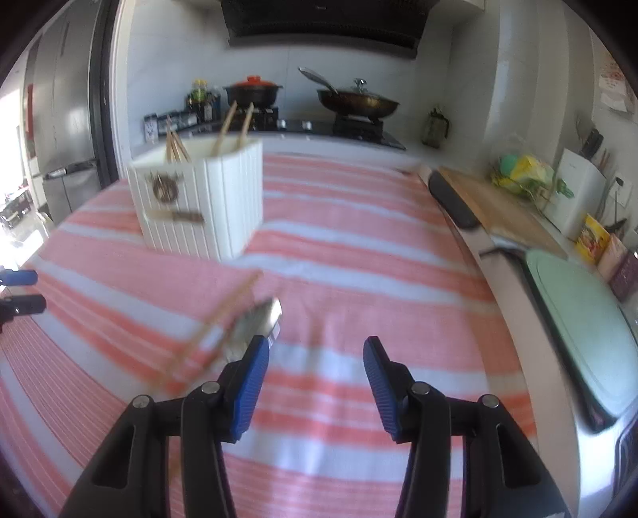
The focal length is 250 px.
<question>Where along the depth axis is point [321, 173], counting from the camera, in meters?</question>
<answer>Approximately 0.537m.</answer>
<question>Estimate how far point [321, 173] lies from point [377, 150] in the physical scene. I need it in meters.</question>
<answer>About 0.209m, straight-line.</answer>
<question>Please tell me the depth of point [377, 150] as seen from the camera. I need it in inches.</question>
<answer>Point [377, 150] sits about 24.0in away.</answer>
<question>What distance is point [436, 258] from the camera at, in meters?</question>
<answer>That's 0.325m.</answer>
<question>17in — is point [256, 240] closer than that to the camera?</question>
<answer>Yes</answer>
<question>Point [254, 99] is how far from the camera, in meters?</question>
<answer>About 0.740m.</answer>
